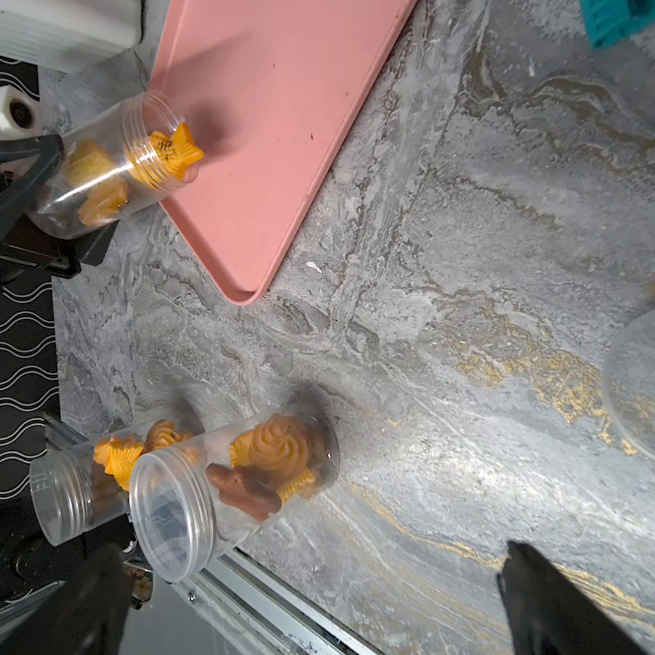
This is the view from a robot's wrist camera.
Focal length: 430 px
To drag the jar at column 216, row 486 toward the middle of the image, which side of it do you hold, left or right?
right
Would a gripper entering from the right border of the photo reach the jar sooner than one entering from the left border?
no
